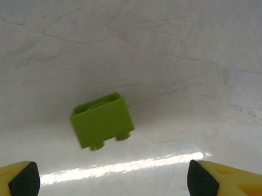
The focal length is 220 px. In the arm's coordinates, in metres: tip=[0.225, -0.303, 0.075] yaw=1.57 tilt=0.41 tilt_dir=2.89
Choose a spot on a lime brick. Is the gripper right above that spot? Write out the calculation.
Lime brick: at (102, 120)
Spot straight below the gripper: (107, 149)
Error right in the picture ≈ -0.003 m
Error up in the picture ≈ 0.018 m
Picture right, in the arm's axes = (cos(yaw), sin(yaw)) = (cos(1.57), sin(1.57)) = (0.001, 1.000)
Picture up, in the arm's axes = (-sin(yaw), cos(yaw)) = (-1.000, 0.001)
Move = error right × picture right + error up × picture up = -0.003 × (0.001, 1.000) + 0.018 × (-1.000, 0.001) = (-0.018, -0.003) m
New position = tip + move = (0.225, -0.303) + (-0.018, -0.003) = (0.207, -0.306) m
Distance to move = √((-0.018)² + (-0.003)²) = 0.018 m
Lined up (within 0.02 m)? 0.018 < 0.02, so yes
